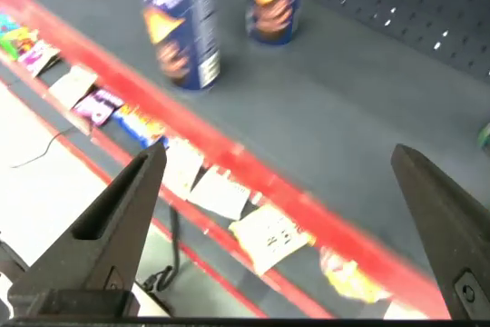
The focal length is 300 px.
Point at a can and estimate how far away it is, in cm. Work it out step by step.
Pixel: (270, 14)
Opposite edges: (247, 22), (297, 22)
Size in the image = 297 - 247 = 50 px
Physical size ~ 6.6 cm
Depth = focal length * physical size / size in the image = 300 * 6.6 / 50 = 39.6 cm
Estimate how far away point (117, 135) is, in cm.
79.8
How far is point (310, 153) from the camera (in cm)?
31.6
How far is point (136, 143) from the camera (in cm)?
78.7
